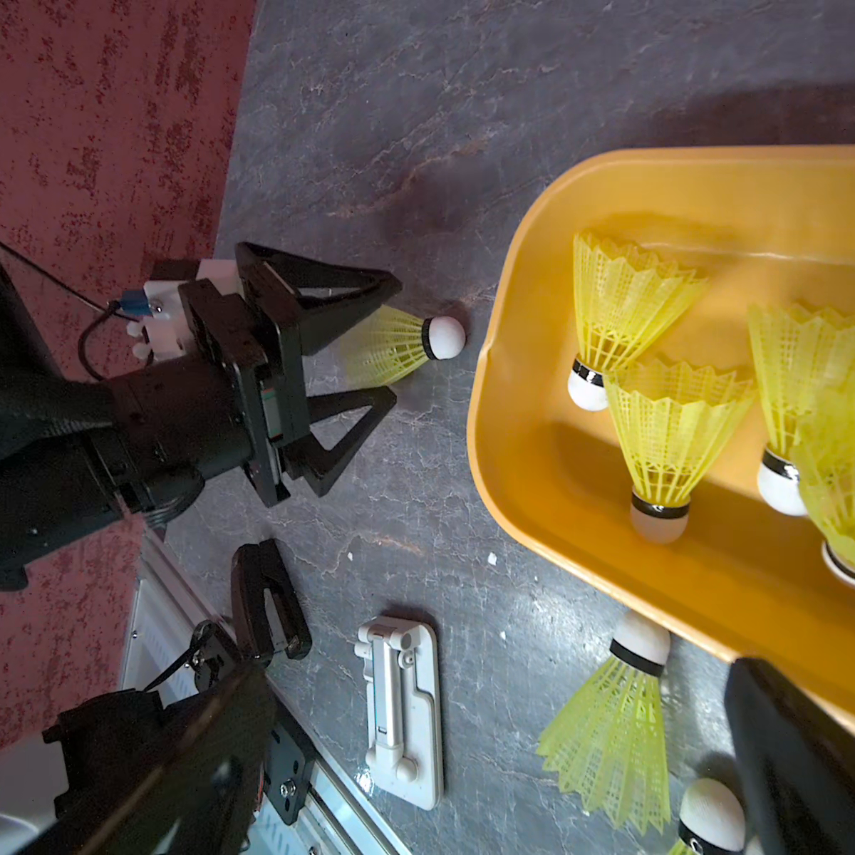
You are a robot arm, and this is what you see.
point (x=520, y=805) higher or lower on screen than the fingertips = lower
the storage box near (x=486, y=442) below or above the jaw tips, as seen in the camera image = above
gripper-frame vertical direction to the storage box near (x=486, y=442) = down
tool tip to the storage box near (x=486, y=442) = 15.3 cm
